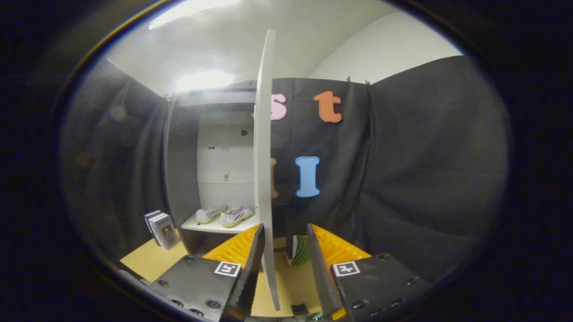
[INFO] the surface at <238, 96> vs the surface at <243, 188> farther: surface at <243, 188>
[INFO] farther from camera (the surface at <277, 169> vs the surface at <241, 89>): surface at <277, 169>
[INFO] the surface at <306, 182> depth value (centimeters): 108
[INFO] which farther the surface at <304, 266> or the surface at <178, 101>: surface at <304, 266>
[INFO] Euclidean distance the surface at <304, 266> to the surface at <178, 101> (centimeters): 108
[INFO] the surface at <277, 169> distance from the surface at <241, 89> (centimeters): 68
